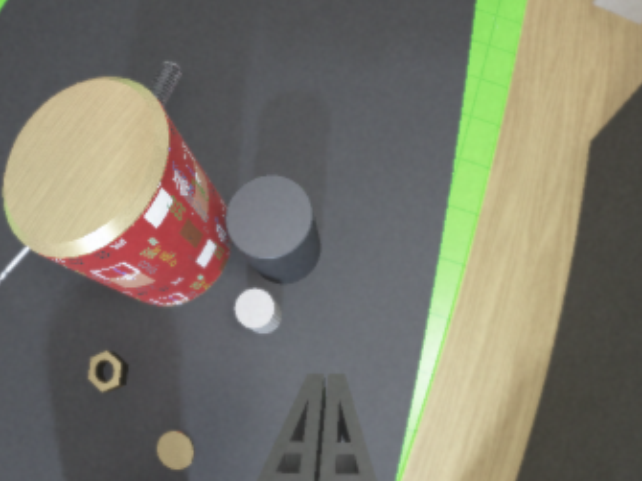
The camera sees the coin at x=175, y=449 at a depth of 23.3 centimetres.
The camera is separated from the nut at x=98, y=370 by 24.4 centimetres.
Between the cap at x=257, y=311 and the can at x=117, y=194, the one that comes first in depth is the can.
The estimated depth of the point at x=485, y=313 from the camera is 98.2 centimetres.
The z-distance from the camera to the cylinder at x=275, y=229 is 20.9 centimetres.
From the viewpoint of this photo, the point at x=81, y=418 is 24.2 centimetres away.
